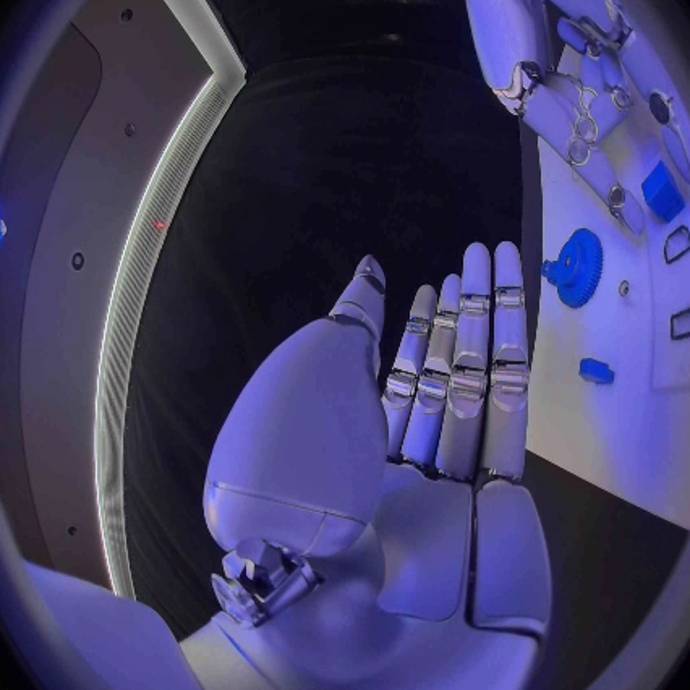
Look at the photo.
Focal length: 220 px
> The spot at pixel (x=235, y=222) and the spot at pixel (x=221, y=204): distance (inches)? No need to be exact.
8 inches
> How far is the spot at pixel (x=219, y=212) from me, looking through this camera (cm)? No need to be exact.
93 centimeters
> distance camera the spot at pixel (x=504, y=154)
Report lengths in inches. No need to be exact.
22 inches
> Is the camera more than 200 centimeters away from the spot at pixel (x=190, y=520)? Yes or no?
No
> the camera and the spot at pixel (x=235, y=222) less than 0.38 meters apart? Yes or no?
No
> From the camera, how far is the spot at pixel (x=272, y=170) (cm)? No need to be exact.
87 centimeters
